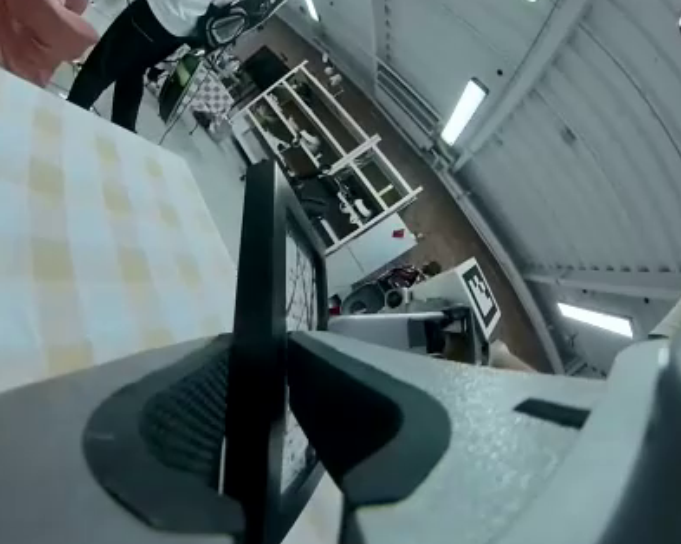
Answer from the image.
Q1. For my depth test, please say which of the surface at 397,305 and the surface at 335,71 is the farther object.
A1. surface at 335,71

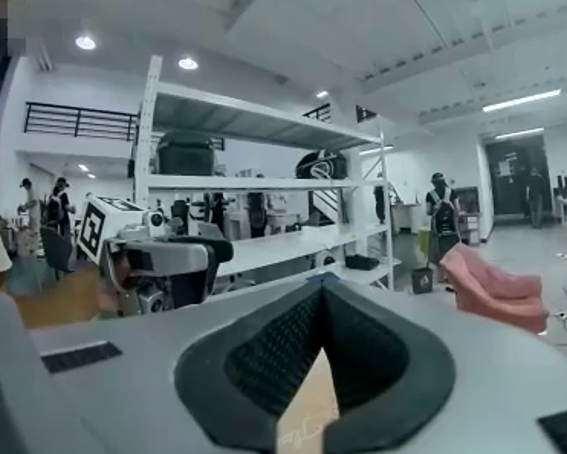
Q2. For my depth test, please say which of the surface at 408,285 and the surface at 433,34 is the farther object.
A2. surface at 408,285

